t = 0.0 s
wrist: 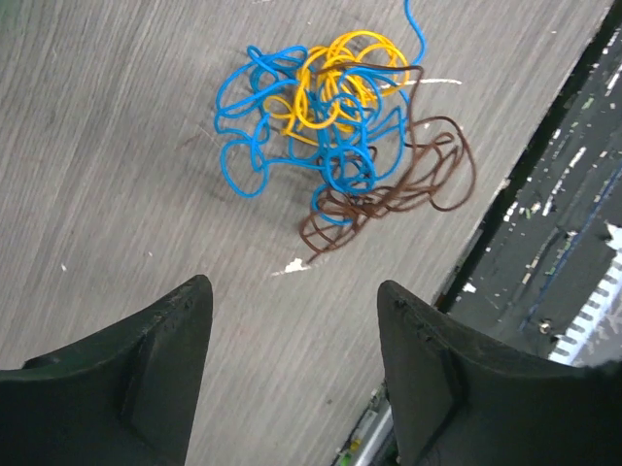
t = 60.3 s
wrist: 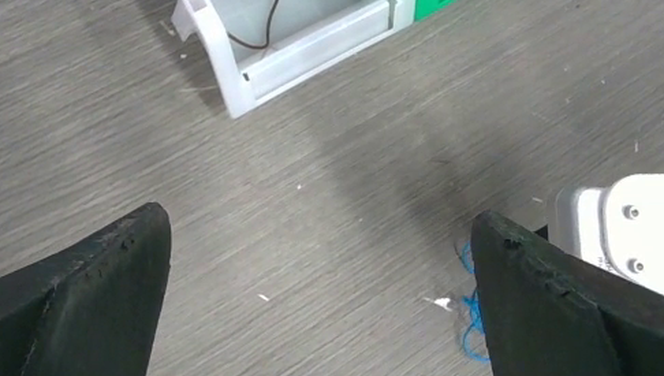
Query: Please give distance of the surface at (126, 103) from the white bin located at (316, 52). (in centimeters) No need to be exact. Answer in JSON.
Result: {"estimate_cm": 11}
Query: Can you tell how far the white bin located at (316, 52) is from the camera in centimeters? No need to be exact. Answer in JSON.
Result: {"estimate_cm": 31}
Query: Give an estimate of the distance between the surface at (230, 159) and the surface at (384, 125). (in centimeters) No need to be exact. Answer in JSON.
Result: {"estimate_cm": 10}
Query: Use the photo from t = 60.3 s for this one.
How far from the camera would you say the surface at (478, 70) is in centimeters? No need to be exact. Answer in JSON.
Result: {"estimate_cm": 39}
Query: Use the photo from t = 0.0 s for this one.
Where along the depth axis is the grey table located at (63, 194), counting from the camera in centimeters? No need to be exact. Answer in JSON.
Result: {"estimate_cm": 21}
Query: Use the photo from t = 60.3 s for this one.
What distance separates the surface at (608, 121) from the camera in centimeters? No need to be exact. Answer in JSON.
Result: {"estimate_cm": 43}
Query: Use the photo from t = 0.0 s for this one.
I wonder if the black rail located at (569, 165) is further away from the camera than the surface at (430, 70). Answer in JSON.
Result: {"estimate": true}
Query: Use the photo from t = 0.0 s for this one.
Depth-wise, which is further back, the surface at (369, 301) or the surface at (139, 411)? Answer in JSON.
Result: {"estimate": "surface at (369, 301)"}
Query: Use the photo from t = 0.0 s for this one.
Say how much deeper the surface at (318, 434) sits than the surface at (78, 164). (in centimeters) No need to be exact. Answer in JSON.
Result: {"estimate_cm": 9}
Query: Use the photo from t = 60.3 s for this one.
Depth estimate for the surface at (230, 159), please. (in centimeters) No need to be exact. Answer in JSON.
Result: {"estimate_cm": 34}
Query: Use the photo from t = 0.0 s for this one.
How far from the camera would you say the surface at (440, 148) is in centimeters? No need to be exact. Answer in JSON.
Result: {"estimate_cm": 25}
